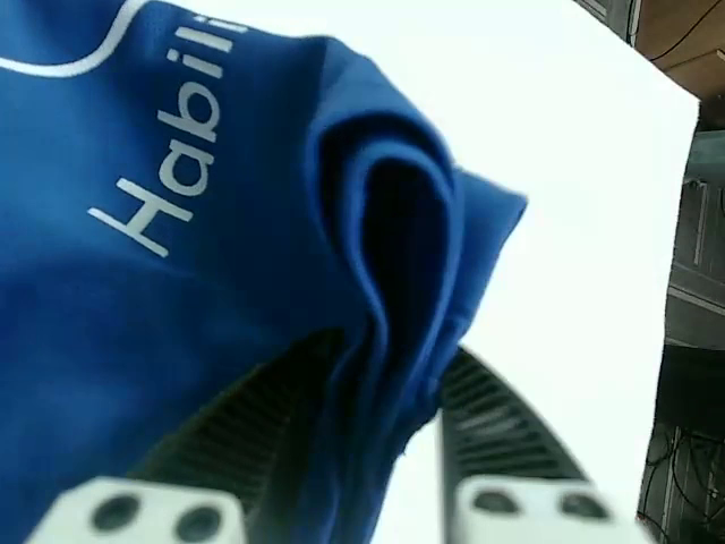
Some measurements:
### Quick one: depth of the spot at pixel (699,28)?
135.1 centimetres

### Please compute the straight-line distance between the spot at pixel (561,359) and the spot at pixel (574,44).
19.3 centimetres

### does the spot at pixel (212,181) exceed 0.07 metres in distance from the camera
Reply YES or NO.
YES

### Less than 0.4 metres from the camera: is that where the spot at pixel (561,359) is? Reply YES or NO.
YES

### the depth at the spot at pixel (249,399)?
10.3 centimetres

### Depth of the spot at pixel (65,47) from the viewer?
16.3 centimetres

